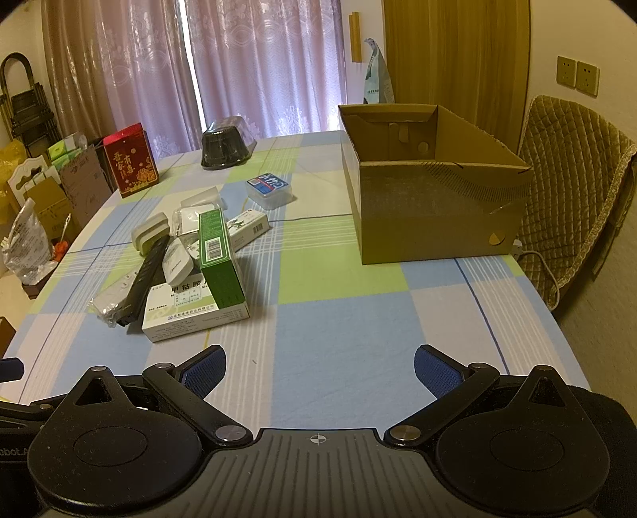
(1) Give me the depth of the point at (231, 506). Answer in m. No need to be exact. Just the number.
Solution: 0.04
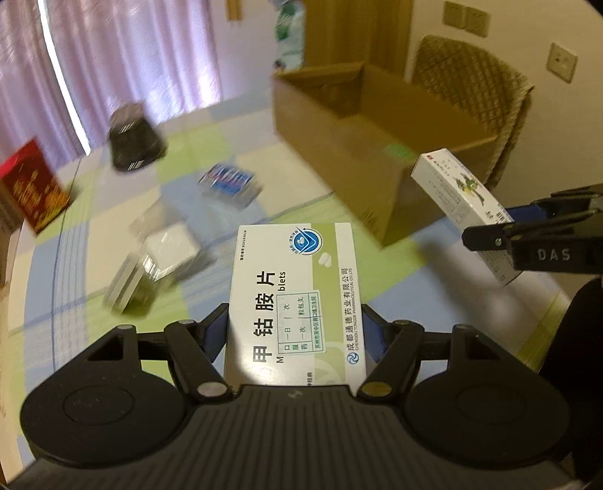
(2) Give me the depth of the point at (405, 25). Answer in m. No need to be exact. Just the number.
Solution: 0.72
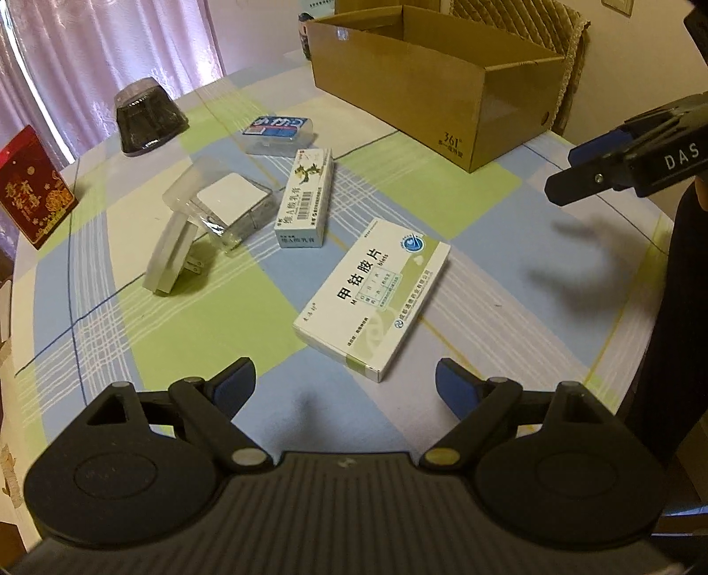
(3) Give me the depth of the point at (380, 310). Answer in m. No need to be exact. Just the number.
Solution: 0.23
